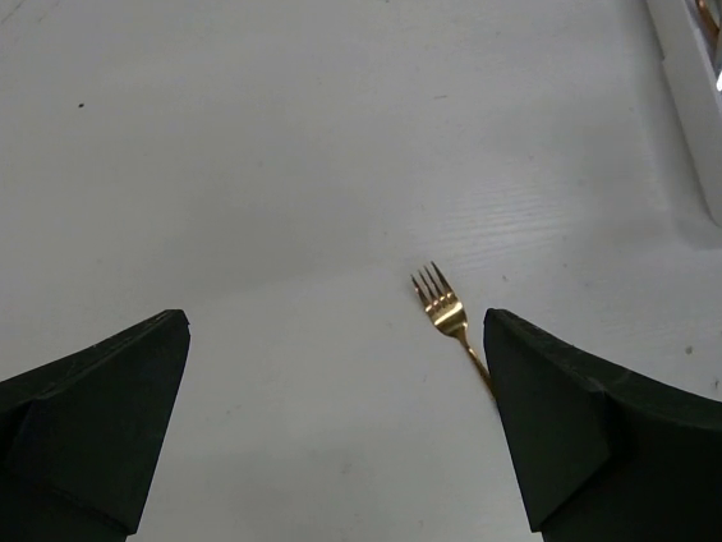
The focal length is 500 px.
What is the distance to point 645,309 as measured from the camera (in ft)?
1.146

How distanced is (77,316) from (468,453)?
1.058 feet

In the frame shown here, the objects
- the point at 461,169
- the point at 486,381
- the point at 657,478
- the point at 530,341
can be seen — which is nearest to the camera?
the point at 657,478

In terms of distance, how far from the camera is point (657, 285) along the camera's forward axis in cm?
35.0

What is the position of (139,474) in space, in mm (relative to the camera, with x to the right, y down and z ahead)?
(-53, 49, 118)

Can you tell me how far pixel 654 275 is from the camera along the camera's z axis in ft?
1.153

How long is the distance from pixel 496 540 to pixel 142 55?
0.470 metres

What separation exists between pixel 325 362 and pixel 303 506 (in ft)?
0.342

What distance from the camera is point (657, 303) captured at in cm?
34.9

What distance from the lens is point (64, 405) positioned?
0.088 meters

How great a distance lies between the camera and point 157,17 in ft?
1.393

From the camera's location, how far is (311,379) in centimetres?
37.1

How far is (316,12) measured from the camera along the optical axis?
407mm

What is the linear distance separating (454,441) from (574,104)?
0.861 ft

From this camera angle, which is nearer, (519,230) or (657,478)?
(657,478)

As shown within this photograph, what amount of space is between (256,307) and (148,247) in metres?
0.104

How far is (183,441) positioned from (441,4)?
396mm

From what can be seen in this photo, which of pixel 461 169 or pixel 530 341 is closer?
pixel 530 341

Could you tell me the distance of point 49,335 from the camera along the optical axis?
0.400 metres

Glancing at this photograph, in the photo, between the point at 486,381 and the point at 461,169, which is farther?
the point at 461,169

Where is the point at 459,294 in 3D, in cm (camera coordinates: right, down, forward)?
(7.1, 1.7, 36.6)

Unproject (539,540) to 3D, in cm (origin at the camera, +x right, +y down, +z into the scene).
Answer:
(3.9, 5.8, 10.9)

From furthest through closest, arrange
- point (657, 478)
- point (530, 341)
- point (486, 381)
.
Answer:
point (486, 381), point (530, 341), point (657, 478)
